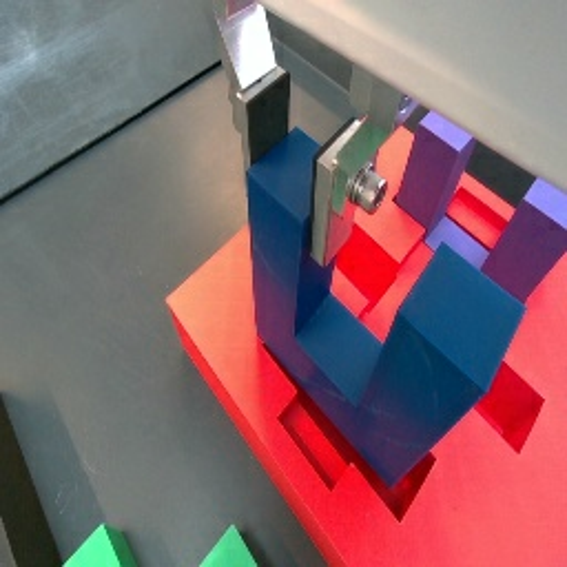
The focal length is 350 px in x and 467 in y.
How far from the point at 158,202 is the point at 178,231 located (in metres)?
0.037

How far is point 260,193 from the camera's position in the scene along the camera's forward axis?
14.2cm

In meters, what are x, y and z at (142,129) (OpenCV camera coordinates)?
(-0.150, -0.128, 0.383)

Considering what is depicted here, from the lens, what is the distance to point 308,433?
202 millimetres

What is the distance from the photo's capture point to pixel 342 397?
176 mm

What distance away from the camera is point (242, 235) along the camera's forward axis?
252 mm

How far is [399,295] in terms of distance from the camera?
0.792 ft

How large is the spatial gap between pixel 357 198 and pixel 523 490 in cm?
15.7

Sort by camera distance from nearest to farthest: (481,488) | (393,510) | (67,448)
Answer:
(481,488) < (393,510) < (67,448)

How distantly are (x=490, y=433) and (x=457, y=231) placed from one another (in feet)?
0.398

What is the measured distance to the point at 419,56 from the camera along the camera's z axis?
0.066 metres

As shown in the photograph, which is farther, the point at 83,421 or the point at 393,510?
the point at 83,421

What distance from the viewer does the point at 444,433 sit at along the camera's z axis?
0.128m

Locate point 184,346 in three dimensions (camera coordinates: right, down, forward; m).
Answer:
(-0.070, 0.036, 0.260)

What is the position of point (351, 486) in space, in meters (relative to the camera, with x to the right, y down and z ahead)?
(0.038, 0.079, 0.179)

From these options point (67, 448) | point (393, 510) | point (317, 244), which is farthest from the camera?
point (67, 448)

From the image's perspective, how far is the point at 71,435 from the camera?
0.795 ft

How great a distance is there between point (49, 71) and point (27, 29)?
0.104 ft

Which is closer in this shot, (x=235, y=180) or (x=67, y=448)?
(x=67, y=448)

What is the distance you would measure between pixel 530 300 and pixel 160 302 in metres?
0.273

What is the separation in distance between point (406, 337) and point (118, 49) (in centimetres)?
39.9

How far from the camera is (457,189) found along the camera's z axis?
0.276 meters

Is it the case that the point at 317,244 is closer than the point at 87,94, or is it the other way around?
the point at 317,244
